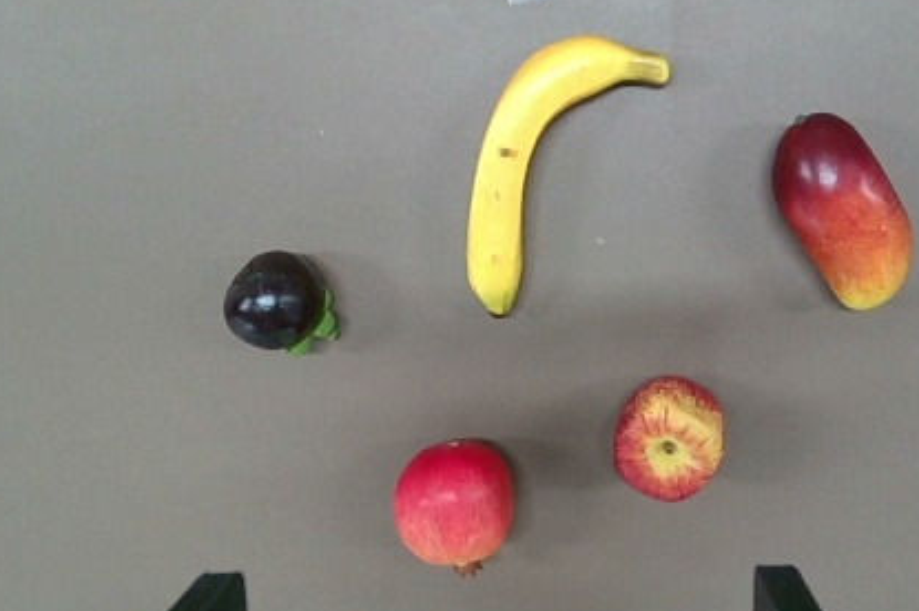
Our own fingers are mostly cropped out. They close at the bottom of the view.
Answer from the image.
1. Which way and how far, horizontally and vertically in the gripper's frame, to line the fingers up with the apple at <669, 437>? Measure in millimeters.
The gripper should go 74 millimeters right and 70 millimeters down.
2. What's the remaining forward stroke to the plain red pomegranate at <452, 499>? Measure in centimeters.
35.2 centimeters in the pointing direction.
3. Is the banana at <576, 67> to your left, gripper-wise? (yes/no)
No.
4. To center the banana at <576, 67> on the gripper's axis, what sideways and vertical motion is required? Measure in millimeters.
You'd move 19 millimeters right and 147 millimeters up.
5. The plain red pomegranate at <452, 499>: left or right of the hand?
It's left for the plain red pomegranate at <452, 499>.
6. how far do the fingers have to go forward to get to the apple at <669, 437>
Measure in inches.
About 13.3 inches, forward only.
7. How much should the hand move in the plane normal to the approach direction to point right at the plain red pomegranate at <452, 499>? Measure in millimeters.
Move 56 millimeters left and 113 millimeters down.
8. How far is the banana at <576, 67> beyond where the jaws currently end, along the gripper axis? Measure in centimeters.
Around 35.6 centimeters to go.
